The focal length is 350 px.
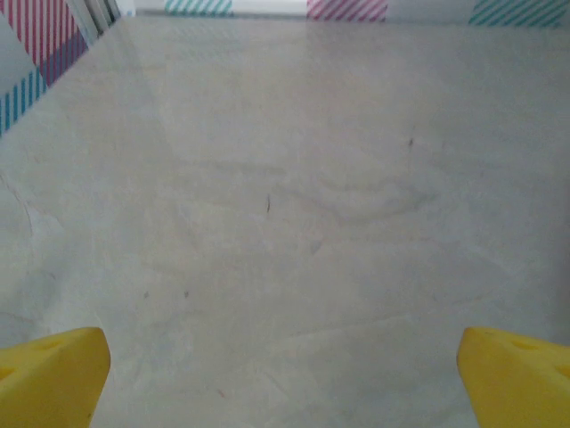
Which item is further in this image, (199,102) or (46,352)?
(199,102)

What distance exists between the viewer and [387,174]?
9.09 inches

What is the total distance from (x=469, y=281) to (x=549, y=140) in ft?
0.46

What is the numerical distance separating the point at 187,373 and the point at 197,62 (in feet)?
0.91

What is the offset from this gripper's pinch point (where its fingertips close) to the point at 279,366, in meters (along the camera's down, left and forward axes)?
(0.034, 0.001, 0.068)

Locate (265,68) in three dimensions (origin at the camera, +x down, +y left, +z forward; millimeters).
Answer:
(-134, 13, 318)

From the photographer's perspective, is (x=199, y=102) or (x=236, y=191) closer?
(x=236, y=191)

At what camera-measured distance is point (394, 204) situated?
0.21m

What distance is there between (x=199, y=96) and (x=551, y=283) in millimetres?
275

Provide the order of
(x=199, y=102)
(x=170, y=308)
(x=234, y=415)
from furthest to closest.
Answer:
1. (x=199, y=102)
2. (x=170, y=308)
3. (x=234, y=415)

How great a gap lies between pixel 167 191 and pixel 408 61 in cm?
24.3

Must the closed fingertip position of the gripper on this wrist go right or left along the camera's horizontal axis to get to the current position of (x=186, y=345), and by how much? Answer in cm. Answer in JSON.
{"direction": "left", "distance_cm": 4.6}

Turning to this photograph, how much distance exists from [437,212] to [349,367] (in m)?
0.11

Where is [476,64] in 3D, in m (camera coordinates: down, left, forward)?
(-0.134, -0.175, 0.308)

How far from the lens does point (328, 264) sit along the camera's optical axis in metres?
0.19

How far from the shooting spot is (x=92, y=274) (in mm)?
194

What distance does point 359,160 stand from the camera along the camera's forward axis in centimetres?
23.9

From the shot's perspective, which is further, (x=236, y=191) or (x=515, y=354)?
(x=236, y=191)

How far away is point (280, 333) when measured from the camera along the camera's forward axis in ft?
0.56

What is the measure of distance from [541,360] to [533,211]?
0.17 metres

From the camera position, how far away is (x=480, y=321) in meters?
0.17

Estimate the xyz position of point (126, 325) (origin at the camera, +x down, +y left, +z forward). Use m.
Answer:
(0.055, 0.077, 0.176)

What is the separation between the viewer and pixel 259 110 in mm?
280

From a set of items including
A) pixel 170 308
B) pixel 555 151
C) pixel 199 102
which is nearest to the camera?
pixel 170 308

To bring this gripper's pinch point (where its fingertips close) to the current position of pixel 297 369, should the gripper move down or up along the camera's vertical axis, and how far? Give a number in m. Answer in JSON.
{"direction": "down", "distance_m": 0.035}

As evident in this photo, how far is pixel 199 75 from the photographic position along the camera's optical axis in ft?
1.04

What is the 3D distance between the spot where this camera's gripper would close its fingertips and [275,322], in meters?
0.08
